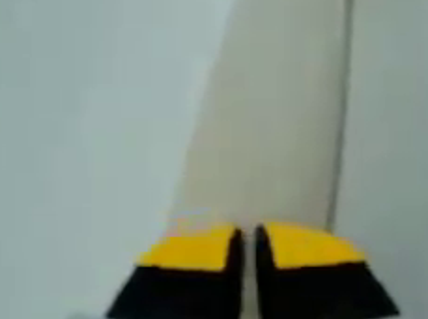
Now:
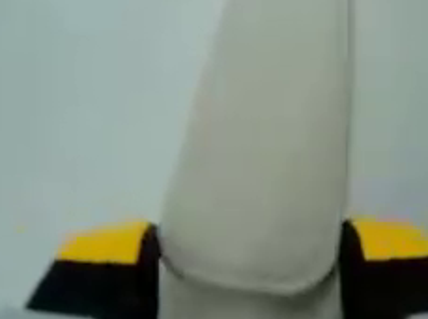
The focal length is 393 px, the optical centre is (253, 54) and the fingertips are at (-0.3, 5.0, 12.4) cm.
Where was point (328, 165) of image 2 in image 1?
[320, 182]
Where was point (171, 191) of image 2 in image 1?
[173, 210]
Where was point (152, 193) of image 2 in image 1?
[155, 213]
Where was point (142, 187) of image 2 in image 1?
[146, 208]
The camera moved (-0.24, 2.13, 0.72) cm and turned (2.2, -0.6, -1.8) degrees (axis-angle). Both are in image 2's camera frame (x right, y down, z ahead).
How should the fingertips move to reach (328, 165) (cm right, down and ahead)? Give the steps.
Same point in image 1: (320, 182)
Lens distortion: too large to triangulate
Depth by eye ≈ 13.2 cm
Right of the camera ≈ 2.6 cm
Down from the camera ≈ 3.9 cm
From the fingertips = (right, down, depth) − fingertips = (2.6, 3.9, 13.2) − (-0.3, 5.0, 12.4) = (2.9, -1.1, 0.8) cm
Between the fingers? maybe
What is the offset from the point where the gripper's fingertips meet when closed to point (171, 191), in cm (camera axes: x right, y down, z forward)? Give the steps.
Same point in image 1: (173, 210)
Lens distortion: too large to triangulate
Depth by eye ≈ 13.1 cm
Right of the camera ≈ -2.9 cm
Down from the camera ≈ 4.9 cm
From the fingertips = (right, down, depth) − fingertips = (-2.9, 4.9, 13.1) − (-0.3, 5.0, 12.4) = (-2.6, -0.1, 0.7) cm
Between the fingers? maybe
